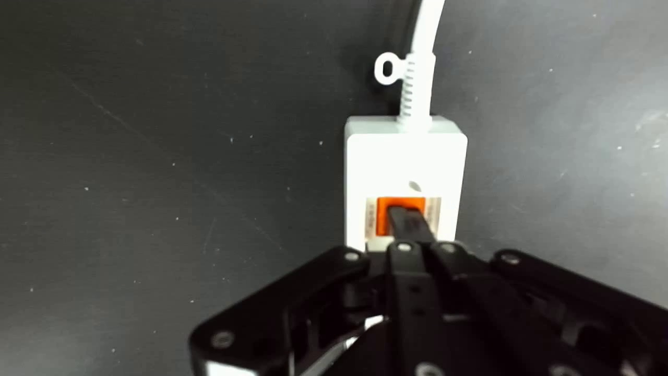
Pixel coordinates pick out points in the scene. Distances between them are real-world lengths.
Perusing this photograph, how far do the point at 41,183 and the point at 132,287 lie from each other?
0.246 ft

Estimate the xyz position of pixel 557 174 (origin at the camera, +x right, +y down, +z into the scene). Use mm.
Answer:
(115, -8, 200)

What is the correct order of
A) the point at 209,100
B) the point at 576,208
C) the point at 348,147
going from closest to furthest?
1. the point at 348,147
2. the point at 209,100
3. the point at 576,208

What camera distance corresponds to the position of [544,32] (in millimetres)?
173

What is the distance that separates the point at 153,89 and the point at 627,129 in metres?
0.23

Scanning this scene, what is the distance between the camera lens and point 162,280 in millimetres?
225

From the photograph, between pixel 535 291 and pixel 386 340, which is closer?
pixel 386 340

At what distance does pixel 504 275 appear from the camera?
11.6 centimetres

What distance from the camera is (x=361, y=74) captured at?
0.18 metres

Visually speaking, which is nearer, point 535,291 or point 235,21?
point 535,291

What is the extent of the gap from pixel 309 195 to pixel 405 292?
0.12m

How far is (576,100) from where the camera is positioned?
0.605 ft

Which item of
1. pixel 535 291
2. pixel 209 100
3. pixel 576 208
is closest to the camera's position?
pixel 535 291

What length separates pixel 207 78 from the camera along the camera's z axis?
0.18 meters

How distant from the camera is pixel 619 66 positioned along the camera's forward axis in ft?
0.58

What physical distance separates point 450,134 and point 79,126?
17.7cm

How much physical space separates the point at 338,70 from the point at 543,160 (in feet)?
0.37

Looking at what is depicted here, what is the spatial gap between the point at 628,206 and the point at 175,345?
0.28 m

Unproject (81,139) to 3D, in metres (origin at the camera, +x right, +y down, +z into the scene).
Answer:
(-0.128, -0.025, 0.192)

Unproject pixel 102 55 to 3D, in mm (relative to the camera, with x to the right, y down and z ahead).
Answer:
(-108, -62, 177)

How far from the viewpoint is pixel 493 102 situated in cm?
18.5

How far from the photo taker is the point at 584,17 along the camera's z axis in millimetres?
170

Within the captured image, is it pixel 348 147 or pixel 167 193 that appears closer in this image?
pixel 348 147
